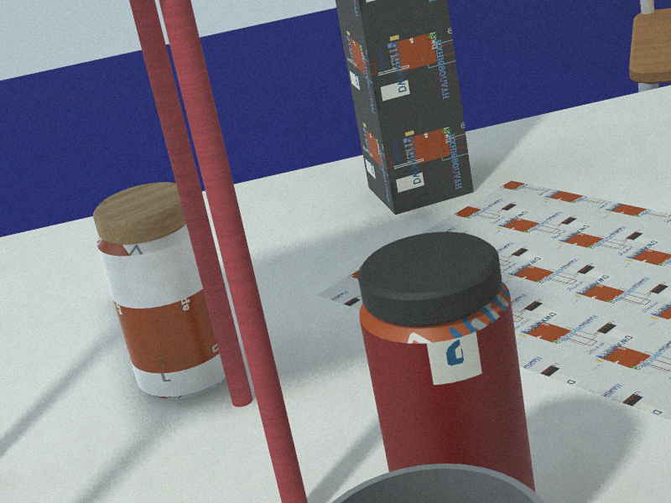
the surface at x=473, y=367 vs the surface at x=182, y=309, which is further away surface at x=182, y=309
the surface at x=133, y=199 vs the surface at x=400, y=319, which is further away surface at x=133, y=199
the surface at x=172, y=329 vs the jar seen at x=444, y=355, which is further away surface at x=172, y=329
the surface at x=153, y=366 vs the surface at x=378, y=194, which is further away surface at x=378, y=194
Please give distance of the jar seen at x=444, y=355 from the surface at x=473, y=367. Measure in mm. 14
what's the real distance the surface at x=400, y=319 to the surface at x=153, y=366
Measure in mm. 275
